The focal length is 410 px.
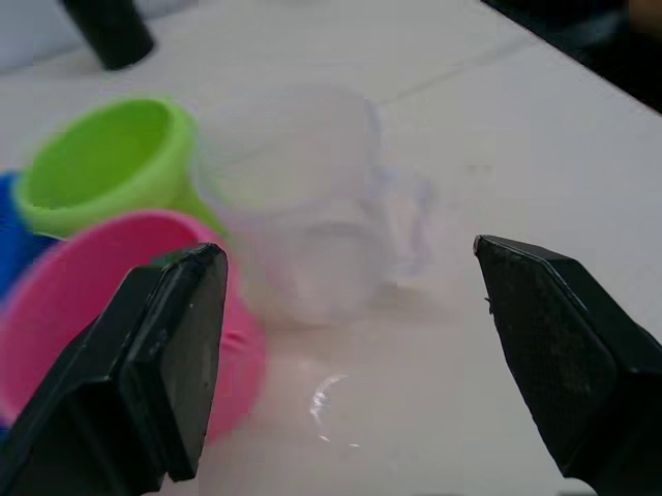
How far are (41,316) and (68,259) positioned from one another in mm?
28

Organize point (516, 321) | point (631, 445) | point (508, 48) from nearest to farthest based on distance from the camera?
1. point (631, 445)
2. point (516, 321)
3. point (508, 48)

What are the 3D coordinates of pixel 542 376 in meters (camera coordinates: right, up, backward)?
(0.038, -0.024, -0.072)

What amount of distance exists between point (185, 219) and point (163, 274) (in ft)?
0.411

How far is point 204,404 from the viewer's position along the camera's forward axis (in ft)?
0.248

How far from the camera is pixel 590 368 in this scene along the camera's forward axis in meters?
0.061

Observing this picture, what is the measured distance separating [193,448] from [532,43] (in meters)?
0.429

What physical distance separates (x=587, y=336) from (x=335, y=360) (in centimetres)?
17.2

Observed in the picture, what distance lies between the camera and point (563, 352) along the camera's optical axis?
6.6cm

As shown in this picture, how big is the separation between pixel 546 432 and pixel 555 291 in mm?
26

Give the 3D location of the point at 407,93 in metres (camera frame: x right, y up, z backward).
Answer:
(0.066, 0.133, -0.351)

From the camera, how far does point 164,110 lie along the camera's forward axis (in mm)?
252

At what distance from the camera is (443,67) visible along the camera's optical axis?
36.6 cm

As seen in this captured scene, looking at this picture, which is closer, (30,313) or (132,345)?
(132,345)

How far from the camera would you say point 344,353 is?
0.222 metres

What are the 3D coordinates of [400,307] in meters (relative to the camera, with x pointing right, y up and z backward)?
(0.039, -0.035, -0.228)

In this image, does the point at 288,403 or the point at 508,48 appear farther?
the point at 508,48

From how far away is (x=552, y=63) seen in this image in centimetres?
34.6

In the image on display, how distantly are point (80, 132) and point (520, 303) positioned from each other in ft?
0.936

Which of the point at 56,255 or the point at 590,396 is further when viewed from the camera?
the point at 56,255

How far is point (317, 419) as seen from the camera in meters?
0.207

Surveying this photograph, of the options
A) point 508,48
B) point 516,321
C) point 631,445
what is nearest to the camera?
point 631,445

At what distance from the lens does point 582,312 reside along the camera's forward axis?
0.208 feet
